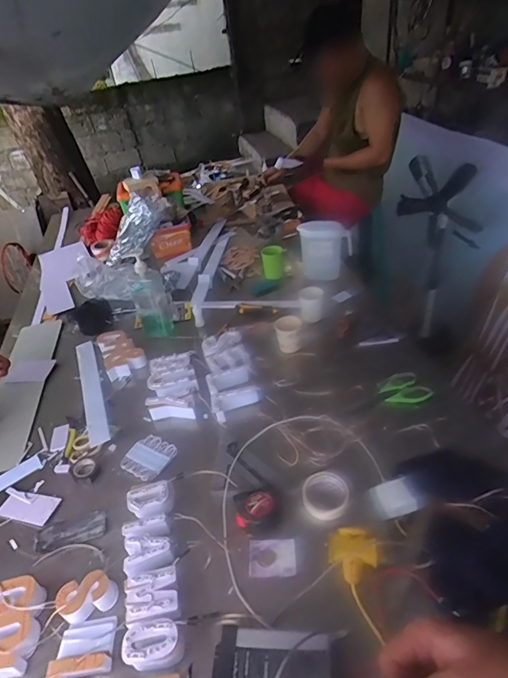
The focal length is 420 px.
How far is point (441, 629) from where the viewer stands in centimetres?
34.5

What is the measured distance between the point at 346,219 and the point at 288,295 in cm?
109.4

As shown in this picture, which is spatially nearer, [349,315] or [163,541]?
[163,541]

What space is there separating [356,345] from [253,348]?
30.7cm

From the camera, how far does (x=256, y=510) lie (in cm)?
80.7

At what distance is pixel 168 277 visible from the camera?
1520mm

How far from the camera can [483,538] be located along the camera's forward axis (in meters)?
0.712

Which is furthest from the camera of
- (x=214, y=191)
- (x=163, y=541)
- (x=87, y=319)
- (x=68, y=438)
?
(x=214, y=191)

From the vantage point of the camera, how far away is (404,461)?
0.874 metres

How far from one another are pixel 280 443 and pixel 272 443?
1.8cm

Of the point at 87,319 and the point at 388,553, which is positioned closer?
the point at 388,553

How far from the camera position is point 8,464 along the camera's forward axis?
3.316ft

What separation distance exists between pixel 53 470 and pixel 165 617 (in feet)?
1.511

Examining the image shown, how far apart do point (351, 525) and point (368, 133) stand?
1.797 metres

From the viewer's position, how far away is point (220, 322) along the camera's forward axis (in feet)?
4.579

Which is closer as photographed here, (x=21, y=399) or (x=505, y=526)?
(x=505, y=526)

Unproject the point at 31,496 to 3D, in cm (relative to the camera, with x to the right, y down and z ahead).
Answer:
(-48.6, 34.4, 92.7)

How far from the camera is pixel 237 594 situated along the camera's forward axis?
72.7 cm

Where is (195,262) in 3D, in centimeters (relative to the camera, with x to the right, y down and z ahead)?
(-22.6, -29.4, 164.0)

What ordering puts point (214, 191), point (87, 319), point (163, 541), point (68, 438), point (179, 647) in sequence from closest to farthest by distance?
point (179, 647) → point (163, 541) → point (68, 438) → point (87, 319) → point (214, 191)

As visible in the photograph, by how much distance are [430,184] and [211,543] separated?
1.627 m

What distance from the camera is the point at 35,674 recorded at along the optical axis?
68.2 cm

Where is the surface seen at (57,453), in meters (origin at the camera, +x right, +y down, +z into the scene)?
(-0.471, 0.273, 1.015)
